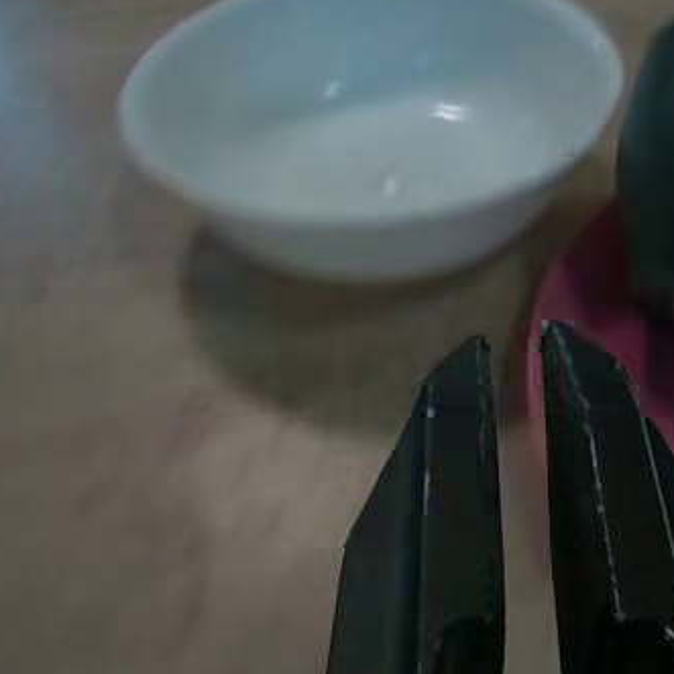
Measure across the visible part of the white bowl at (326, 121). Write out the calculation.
Physical size ≈ 13.8 cm
Edge pixels: (121, 121), (607, 121)
Apparent size = 607 - 121 = 486 px
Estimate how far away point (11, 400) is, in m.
0.225
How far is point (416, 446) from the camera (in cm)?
8.4
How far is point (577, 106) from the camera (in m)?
0.273
